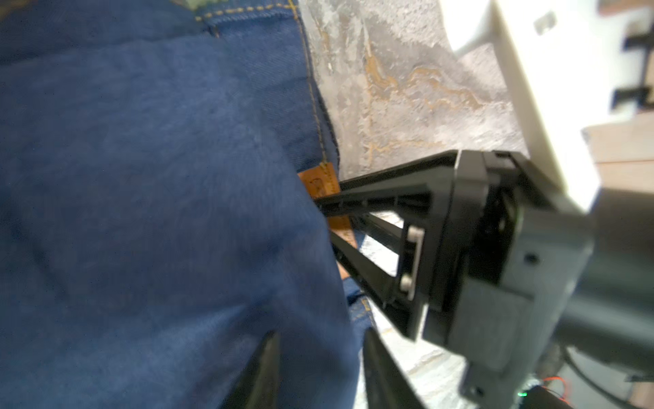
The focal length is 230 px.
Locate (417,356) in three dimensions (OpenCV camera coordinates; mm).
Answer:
(92, 128, 216)

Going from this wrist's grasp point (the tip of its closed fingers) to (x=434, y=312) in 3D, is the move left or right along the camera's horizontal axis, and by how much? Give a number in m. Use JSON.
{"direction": "right", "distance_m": 0.045}

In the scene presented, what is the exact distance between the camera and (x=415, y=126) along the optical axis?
0.181 metres

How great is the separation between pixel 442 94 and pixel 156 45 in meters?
0.194

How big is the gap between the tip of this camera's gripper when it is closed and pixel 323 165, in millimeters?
85

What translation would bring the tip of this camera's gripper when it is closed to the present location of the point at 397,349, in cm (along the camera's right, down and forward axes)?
(7.0, 6.5, 11.1)

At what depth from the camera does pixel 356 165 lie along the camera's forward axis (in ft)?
0.547

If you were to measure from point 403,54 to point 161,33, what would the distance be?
15.4 centimetres

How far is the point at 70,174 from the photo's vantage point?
82mm

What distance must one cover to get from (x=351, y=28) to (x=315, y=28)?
0.085ft

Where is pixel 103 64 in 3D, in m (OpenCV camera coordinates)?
(-0.073, -0.046, 0.077)

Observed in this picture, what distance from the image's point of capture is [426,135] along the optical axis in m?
0.186

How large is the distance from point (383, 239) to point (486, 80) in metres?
0.172

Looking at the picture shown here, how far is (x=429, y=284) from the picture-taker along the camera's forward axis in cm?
8.5

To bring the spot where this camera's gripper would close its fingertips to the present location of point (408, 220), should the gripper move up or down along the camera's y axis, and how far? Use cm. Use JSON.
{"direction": "up", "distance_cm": 4.8}

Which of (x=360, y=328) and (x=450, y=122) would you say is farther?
(x=450, y=122)

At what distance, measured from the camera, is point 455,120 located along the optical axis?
0.196 metres

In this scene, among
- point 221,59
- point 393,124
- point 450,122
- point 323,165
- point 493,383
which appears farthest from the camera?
point 450,122

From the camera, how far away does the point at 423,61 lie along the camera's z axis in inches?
6.92

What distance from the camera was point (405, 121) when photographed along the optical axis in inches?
6.97

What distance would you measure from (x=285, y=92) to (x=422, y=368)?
0.252 metres

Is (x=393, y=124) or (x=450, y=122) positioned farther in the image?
(x=450, y=122)

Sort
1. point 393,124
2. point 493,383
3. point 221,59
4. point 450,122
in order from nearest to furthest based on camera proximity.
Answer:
point 493,383 < point 221,59 < point 393,124 < point 450,122

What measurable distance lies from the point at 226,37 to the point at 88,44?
46 millimetres

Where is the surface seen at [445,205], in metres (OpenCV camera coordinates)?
(0.041, -0.002, 0.074)

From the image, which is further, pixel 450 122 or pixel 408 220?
pixel 450 122

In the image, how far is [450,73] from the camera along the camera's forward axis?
0.187m
